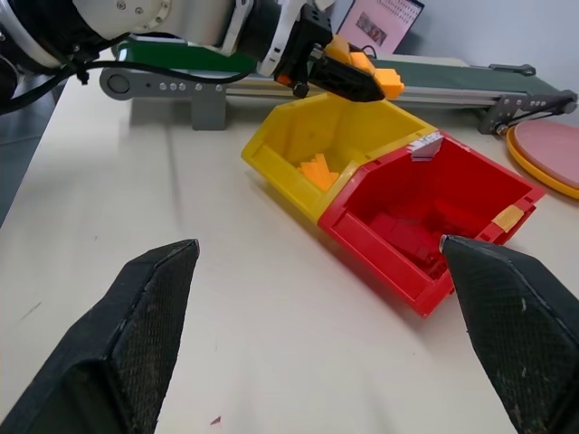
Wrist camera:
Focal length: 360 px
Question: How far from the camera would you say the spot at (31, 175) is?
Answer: about 34.2 cm

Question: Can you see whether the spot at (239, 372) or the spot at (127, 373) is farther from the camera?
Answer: the spot at (239, 372)

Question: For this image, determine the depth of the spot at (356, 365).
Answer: about 25.1 cm

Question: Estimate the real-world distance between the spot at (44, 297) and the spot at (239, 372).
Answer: about 15.0 cm

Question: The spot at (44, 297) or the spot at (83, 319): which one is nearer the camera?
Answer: the spot at (83, 319)

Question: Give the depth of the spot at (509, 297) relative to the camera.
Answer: about 7.3 cm

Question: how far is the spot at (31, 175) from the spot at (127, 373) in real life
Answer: about 36.3 cm

